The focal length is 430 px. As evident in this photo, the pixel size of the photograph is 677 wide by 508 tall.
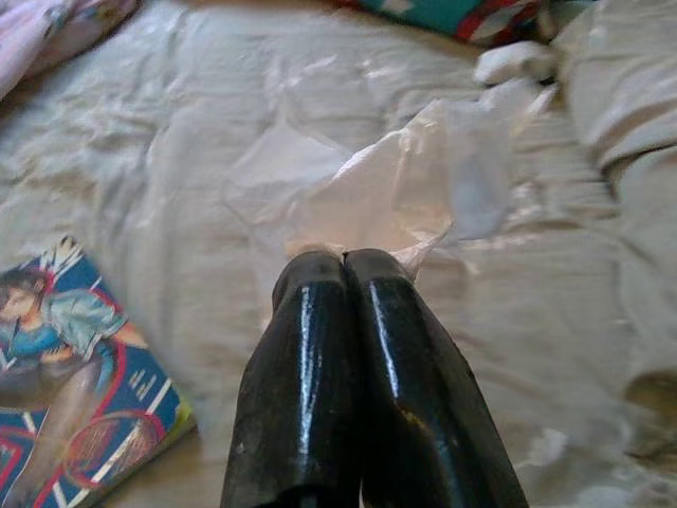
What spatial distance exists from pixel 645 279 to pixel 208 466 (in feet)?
1.08

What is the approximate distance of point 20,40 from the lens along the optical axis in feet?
1.89

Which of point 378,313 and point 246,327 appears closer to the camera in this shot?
point 378,313

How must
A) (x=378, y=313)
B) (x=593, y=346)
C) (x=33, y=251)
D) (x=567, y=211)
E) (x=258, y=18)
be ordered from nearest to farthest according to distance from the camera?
(x=378, y=313) < (x=593, y=346) < (x=33, y=251) < (x=567, y=211) < (x=258, y=18)

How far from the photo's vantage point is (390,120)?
1.809 feet

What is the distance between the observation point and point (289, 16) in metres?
0.80

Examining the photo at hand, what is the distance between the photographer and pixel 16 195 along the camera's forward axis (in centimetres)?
42.9

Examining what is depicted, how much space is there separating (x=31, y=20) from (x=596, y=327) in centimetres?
82.9

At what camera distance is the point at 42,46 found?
59.7 cm

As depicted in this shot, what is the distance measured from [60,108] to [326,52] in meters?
0.40

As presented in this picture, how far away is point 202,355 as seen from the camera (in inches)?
11.82

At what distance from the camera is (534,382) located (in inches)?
11.58

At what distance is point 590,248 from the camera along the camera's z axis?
39.1 centimetres

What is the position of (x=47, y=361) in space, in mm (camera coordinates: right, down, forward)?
(-193, 72, 281)

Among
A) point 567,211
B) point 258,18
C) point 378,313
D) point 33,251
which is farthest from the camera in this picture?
point 258,18

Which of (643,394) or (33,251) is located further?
(33,251)

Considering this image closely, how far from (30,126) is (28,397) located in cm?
40.8

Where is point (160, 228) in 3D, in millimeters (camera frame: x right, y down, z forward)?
(-166, -24, 395)

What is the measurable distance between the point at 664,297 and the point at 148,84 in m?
0.65

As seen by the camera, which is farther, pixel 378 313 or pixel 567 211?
pixel 567 211

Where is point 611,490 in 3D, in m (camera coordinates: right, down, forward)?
(0.163, 0.141, 0.251)

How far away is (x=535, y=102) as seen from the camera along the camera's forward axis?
1.904 ft

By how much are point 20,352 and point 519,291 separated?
1.229 feet
